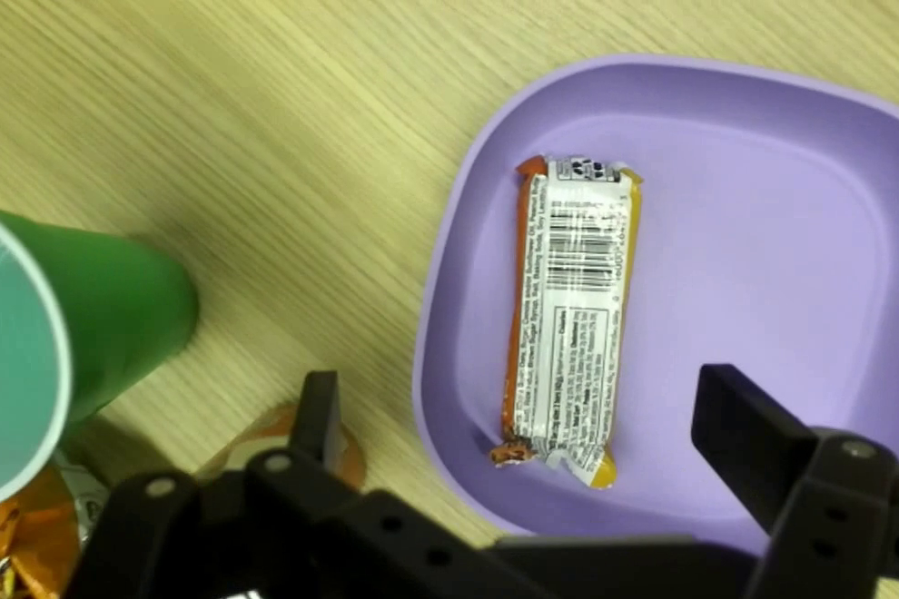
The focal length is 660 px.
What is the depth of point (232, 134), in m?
0.279
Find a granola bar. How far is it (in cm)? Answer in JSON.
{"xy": [573, 318], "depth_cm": 24.1}
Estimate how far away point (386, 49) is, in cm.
26.6
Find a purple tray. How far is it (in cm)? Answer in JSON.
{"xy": [769, 236], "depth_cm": 25.6}
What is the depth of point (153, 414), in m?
0.302
